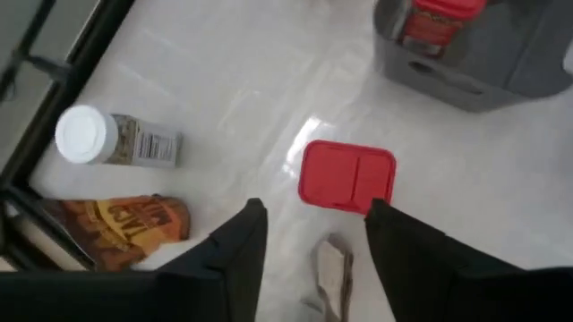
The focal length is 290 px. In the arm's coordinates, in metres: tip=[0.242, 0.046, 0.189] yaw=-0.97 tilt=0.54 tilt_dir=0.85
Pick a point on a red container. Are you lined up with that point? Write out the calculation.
Red container: pixel (346, 174)
Spot straight below the gripper: (326, 215)
Gap right in the picture ~ 0.016 m
Gap up in the picture ~ 0.028 m
Picture right, in the arm's axes = (cos(yaw), sin(yaw)) = (cos(-0.97), sin(-0.97)) = (0.565, -0.825)
Picture up, in the arm's axes = (-sin(yaw), cos(yaw)) = (0.825, 0.565)
Move = gap right * picture right + gap up * picture up = 0.016 * (0.565, -0.825) + 0.028 * (0.825, 0.565) = (0.032, 0.003) m
Goal = tip + move = (0.242, 0.046) + (0.032, 0.003) = (0.274, 0.049) m
Length of the move = sqrt(0.032**2 + 0.003**2) = 0.032 m
Lined up (within 0.02 m)? 0.032 >= 0.02, so no
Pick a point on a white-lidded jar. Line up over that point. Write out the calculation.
White-lidded jar: pixel (108, 138)
Spot straight below the gripper: (326, 215)
Gap right in the picture ~ -0.163 m
Gap up in the picture ~ 0.059 m
Picture right, in the arm's axes = (cos(yaw), sin(yaw)) = (cos(-0.97), sin(-0.97)) = (0.565, -0.825)
Picture up, in the arm's axes = (-sin(yaw), cos(yaw)) = (0.825, 0.565)
Move = gap right * picture right + gap up * picture up = -0.163 * (0.565, -0.825) + 0.059 * (0.825, 0.565) = (-0.043, 0.168) m
Goal = tip + move = (0.242, 0.046) + (-0.043, 0.168) = (0.199, 0.214) m
Length of the move = sqrt((-0.043)**2 + 0.168**2) = 0.173 m
Lined up before the move (within 0.02 m)? 0.173 >= 0.02, so no
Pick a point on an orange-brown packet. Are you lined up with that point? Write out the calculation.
Orange-brown packet: pixel (117, 227)
Spot straight below the gripper: (326, 215)
Gap right in the picture ~ -0.172 m
Gap up in the picture ~ -0.011 m
Picture right, in the arm's axes = (cos(yaw), sin(yaw)) = (cos(-0.97), sin(-0.97)) = (0.565, -0.825)
Picture up, in the arm's axes = (-sin(yaw), cos(yaw)) = (0.825, 0.565)
Move = gap right * picture right + gap up * picture up = -0.172 * (0.565, -0.825) + (-0.011) * (0.825, 0.565) = (-0.106, 0.136) m
Goal = tip + move = (0.242, 0.046) + (-0.106, 0.136) = (0.136, 0.182) m
Length of the move = sqrt((-0.106)**2 + 0.136**2) = 0.172 m
Lined up (within 0.02 m)? 0.172 >= 0.02, so no
